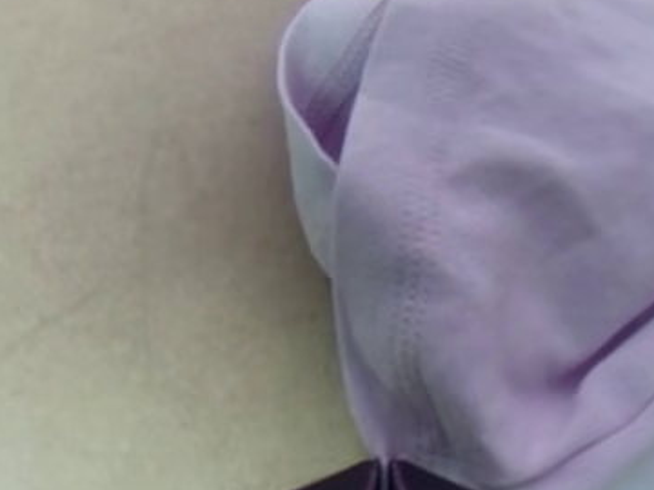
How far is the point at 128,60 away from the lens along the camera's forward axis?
5.31 inches

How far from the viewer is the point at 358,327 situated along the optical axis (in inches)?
4.55

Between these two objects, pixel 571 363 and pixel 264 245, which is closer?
pixel 571 363

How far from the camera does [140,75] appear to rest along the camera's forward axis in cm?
13.5

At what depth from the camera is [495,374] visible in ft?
0.366

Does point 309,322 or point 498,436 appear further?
point 309,322

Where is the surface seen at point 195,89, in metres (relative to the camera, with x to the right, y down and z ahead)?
(-0.030, -0.036, 0.138)

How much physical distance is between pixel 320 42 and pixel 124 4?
1.92 inches

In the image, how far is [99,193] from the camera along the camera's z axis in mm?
130

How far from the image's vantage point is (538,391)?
11.4 cm

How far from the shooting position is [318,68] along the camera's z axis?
130 mm

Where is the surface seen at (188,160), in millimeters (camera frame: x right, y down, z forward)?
(-31, -19, 136)

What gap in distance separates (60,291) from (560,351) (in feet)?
0.341

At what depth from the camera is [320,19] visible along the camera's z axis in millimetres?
131

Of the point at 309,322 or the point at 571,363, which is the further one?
the point at 309,322

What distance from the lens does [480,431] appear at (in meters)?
0.109

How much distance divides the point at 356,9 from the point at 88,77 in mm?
62

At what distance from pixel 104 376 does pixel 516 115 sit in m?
0.102

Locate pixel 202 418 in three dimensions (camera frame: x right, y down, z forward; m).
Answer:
(-0.027, 0.037, 0.130)

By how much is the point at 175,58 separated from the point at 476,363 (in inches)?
3.69

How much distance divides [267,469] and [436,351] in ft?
0.164
